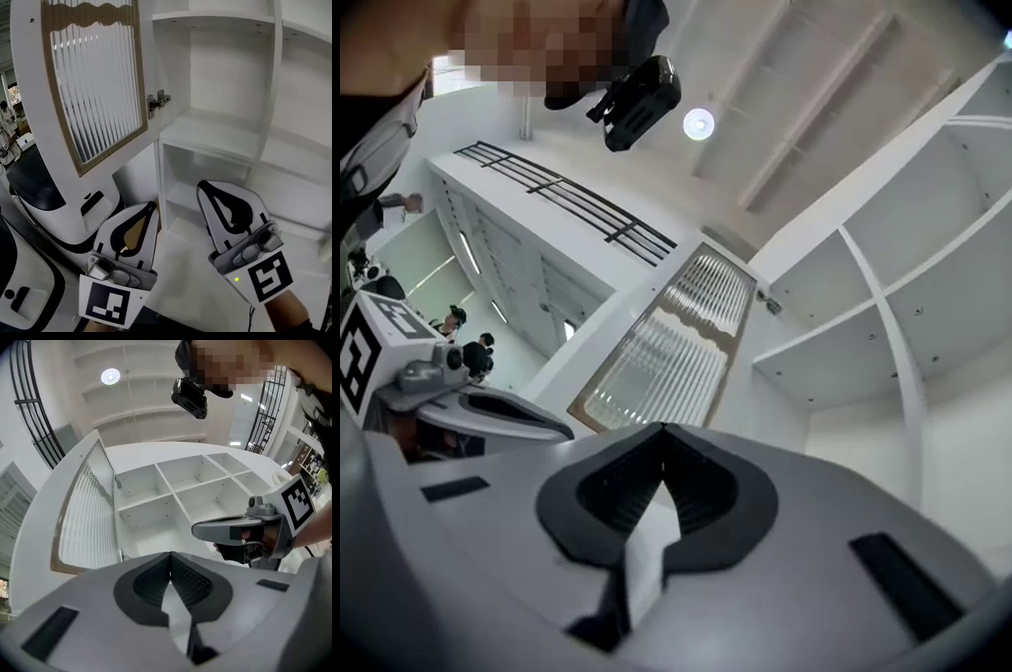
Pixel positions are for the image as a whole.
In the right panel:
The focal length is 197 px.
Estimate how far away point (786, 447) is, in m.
0.360
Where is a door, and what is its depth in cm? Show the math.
Pixel: (667, 347)
Opposite edges: (634, 324), (725, 388)
Apparent size = √((725 − 634)² + (388 − 324)²) = 111 px
Actual size ≈ 21.0 cm
Distance = focal length × actual size ÷ apparent size = 197 × 21.0 ÷ 111 = 37.3 cm
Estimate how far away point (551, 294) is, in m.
2.956
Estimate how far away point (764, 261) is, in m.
1.681
